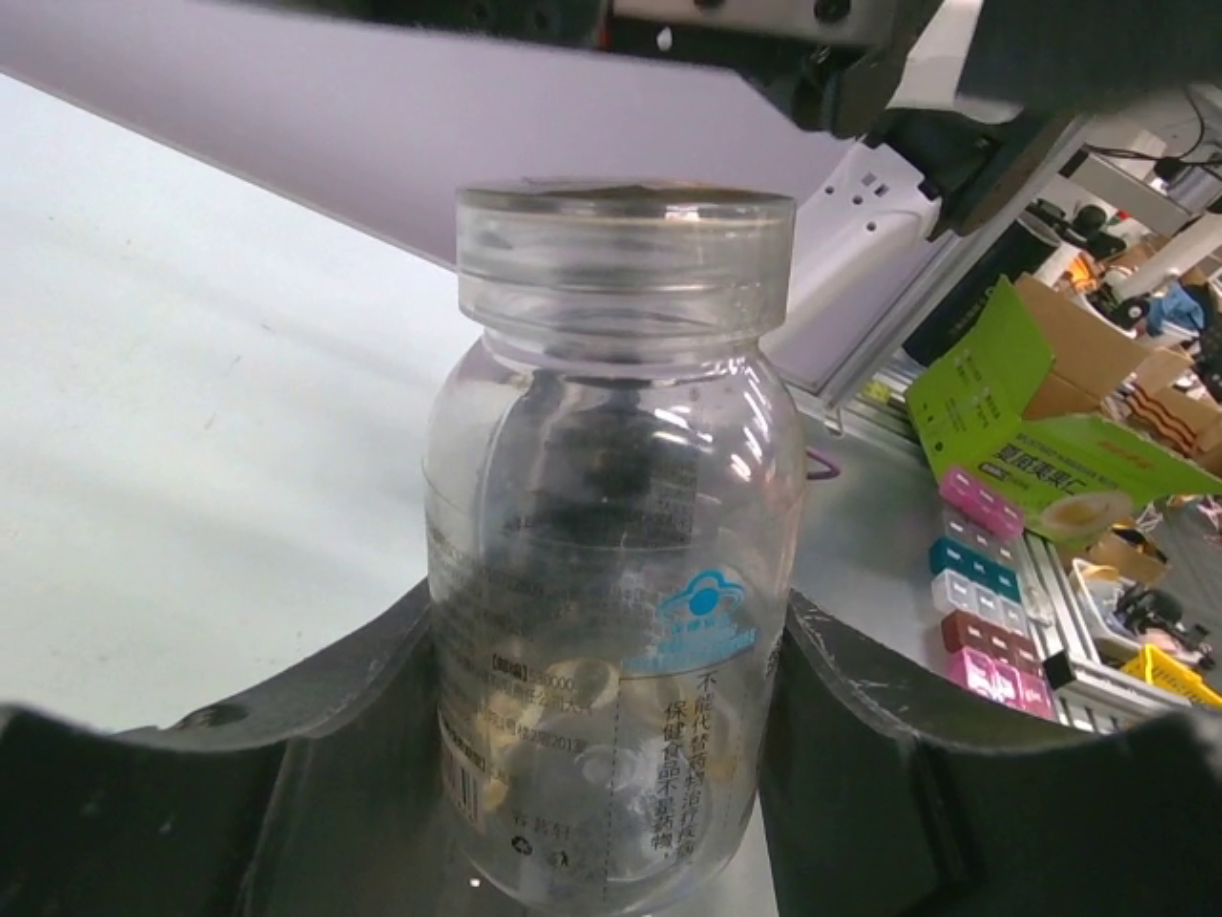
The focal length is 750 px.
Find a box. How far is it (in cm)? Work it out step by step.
Location: (1003, 409)
Edges: (959, 344), (1146, 501)
Span in pixels = sqrt((1146 - 959)^2 + (501 - 344)^2) = 244 px
Real span: about 24.9 cm
Distance from the camera = focal length * real span / span in pixels = 750 * 24.9 / 244 = 76.5 cm
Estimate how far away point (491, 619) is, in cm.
9.6
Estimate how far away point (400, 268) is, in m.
0.663
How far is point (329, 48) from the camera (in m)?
0.632
